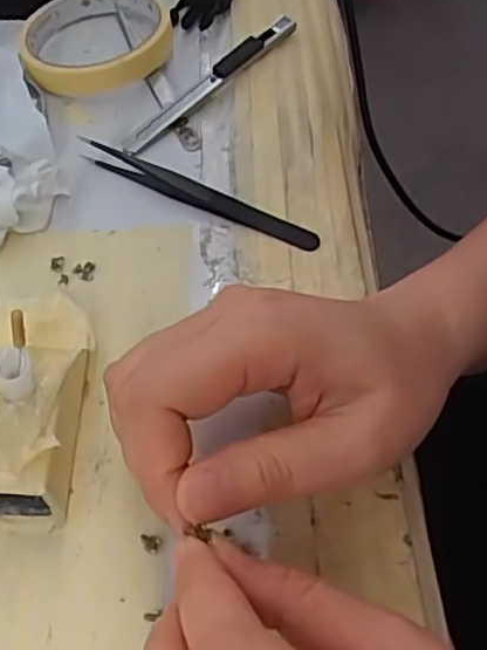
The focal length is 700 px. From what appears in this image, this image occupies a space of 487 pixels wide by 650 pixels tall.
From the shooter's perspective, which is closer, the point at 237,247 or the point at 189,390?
the point at 189,390

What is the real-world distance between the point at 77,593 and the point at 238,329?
0.376 ft

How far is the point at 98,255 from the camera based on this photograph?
32.6cm

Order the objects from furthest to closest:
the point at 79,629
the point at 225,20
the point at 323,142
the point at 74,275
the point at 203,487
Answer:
the point at 225,20, the point at 323,142, the point at 74,275, the point at 79,629, the point at 203,487

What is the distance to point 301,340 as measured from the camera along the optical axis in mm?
208

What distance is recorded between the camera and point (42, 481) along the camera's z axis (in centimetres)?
23.5

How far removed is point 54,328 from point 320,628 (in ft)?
0.465

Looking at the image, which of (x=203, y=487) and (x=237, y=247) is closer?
(x=203, y=487)

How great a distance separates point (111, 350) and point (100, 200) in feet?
0.288

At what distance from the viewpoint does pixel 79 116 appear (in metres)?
0.380

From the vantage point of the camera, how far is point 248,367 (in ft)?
0.674

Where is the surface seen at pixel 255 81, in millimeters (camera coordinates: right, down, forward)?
(7, -134, 382)

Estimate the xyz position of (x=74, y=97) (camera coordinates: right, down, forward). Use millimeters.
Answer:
(-95, -128, 385)

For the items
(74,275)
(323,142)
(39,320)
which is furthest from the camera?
(323,142)

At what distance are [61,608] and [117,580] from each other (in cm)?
2.1

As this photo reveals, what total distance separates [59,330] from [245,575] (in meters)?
0.119

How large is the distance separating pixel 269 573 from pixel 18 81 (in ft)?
0.993

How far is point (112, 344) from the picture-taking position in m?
0.304

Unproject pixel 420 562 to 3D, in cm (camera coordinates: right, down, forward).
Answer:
(6.2, 8.3, 25.7)

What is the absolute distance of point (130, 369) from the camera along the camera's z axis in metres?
0.226

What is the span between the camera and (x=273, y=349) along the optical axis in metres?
0.206

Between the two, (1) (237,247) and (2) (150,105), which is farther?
(2) (150,105)

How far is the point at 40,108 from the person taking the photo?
37.7 cm
